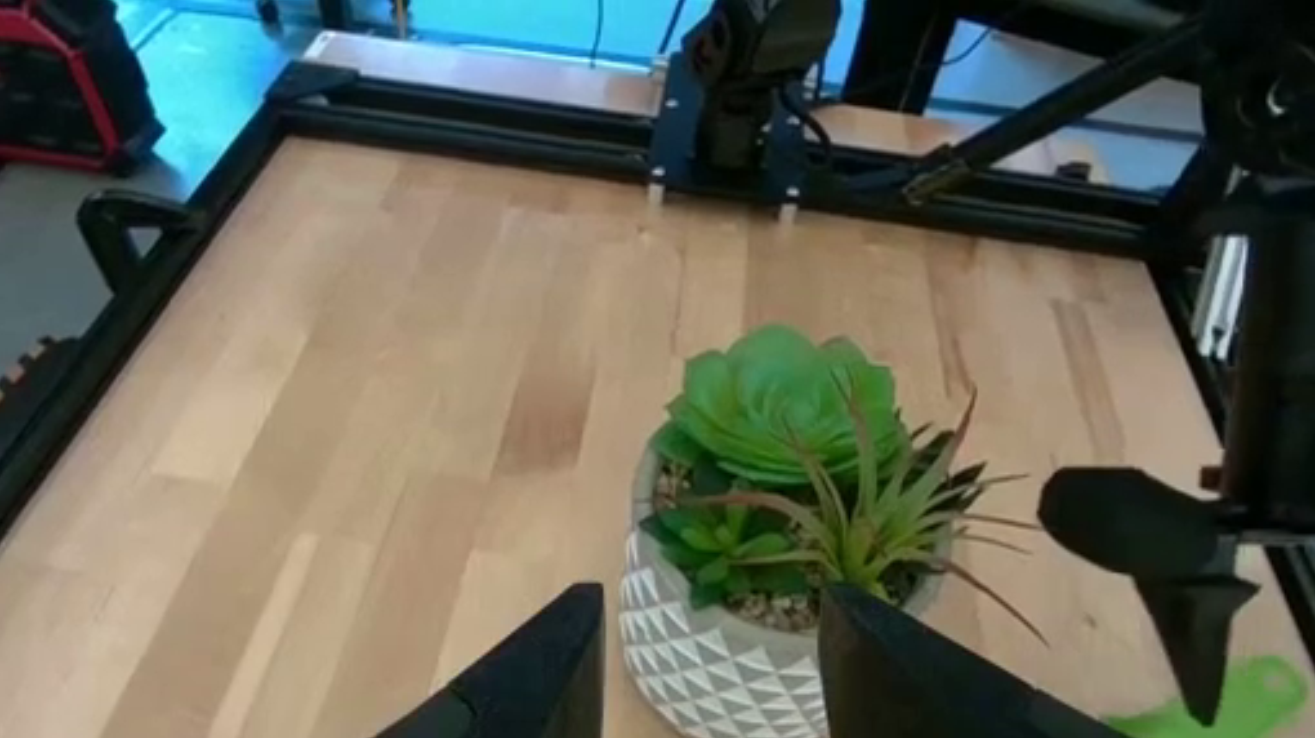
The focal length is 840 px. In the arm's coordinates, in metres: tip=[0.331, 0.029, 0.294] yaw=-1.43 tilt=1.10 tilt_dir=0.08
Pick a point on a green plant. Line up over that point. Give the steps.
Green plant: pixel (759, 408)
Where the gripper would land: below the image
Gap right in the image ≈ 0.053 m
Gap up in the image ≈ 0.178 m
Image right, in the arm's axes = (cos(yaw), sin(yaw)) = (cos(-1.43), sin(-1.43)) = (0.140, -0.990)
Image up, in the arm's axes = (-sin(yaw), cos(yaw)) = (0.990, 0.140)
Move = gap right × image right + gap up × image up = 0.053 × (0.140, -0.990) + 0.178 × (0.990, 0.140) = (0.184, -0.028) m
Target = tip + move = (0.331, 0.029) + (0.184, -0.028) = (0.515, 0.001) m
Distance to move = √(0.184² + (-0.028)²) = 0.186 m
Already lined up (within 0.02 m)? 0.186 ≥ 0.02, so no
